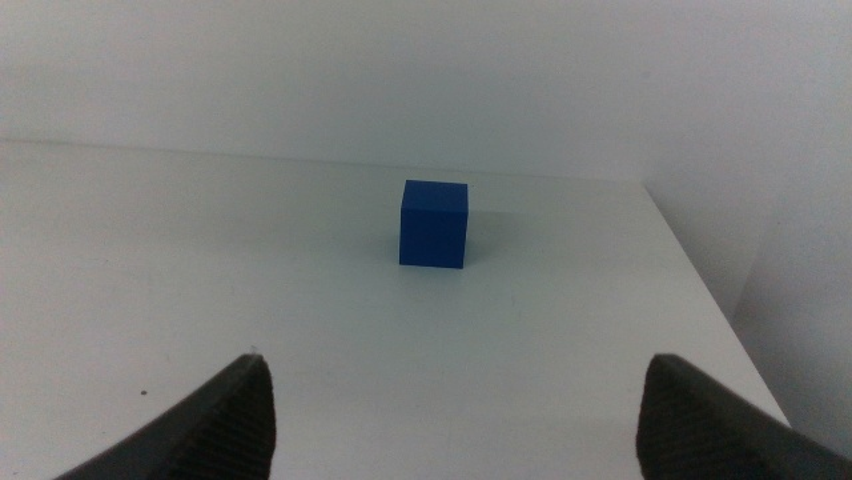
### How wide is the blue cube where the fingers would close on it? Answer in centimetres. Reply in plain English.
Side to side, the width of the blue cube is about 5.1 centimetres.

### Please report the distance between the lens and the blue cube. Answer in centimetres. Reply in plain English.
The camera is separated from the blue cube by 45.6 centimetres.

